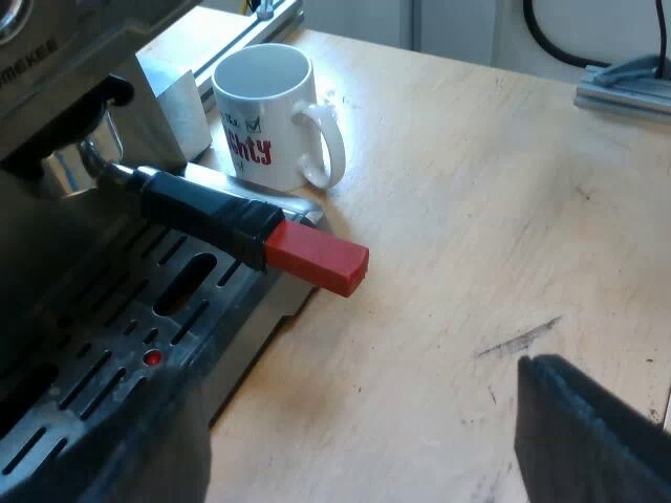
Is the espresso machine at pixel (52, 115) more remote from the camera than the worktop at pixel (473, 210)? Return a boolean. false
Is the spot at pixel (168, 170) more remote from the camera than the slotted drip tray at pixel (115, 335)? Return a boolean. true
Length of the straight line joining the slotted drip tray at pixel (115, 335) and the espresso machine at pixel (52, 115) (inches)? That's roughly 7.0 inches.
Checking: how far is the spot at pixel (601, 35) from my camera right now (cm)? 134.2 centimetres from the camera.
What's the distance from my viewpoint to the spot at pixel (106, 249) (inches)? Looks like 17.1 inches.
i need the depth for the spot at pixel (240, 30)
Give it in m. It's 0.682 metres away.
